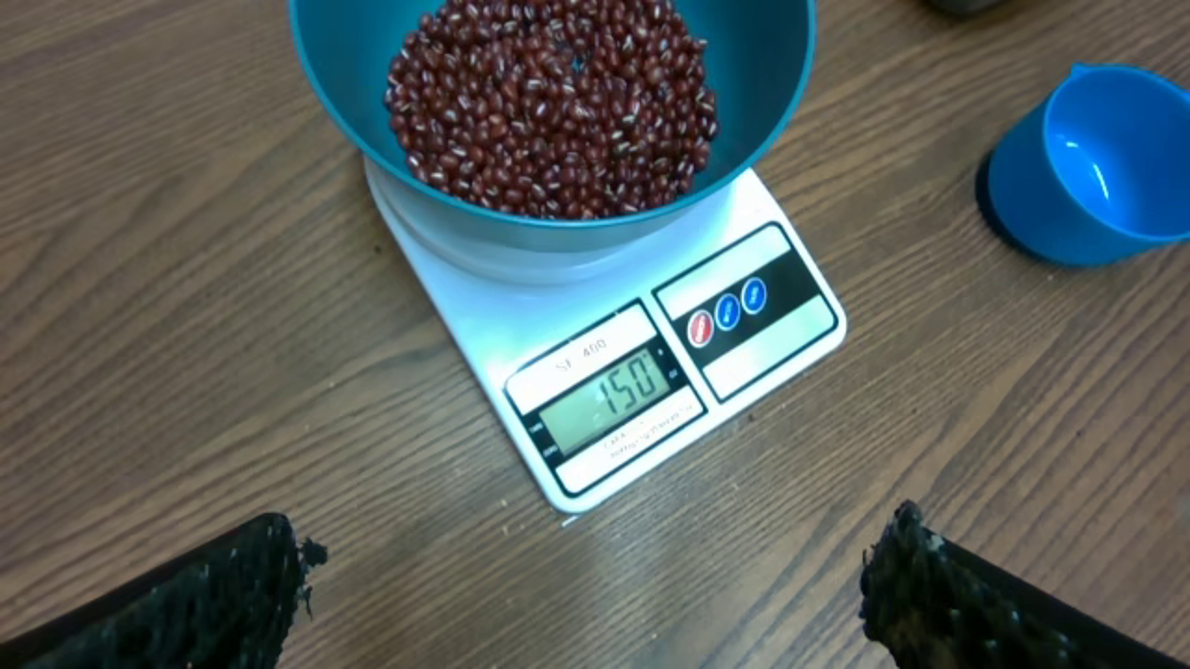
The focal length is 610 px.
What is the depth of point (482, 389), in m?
0.258
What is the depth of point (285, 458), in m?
0.244
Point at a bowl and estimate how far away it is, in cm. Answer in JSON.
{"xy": [348, 30], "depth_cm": 20.9}
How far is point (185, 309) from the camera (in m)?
0.255
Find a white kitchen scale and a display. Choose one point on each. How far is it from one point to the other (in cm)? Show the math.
White kitchen scale: pixel (625, 342), depth ~ 25.0 cm
Display: pixel (629, 383), depth ~ 24.7 cm
Offset in the image plane ~ 1.7 cm
Depth offset = 25.0 - 24.7 = 0.3 cm
Total distance = sqrt(offset in the image plane**2 + depth offset**2) = sqrt(1.7**2 + 0.3**2) = 1.7 cm
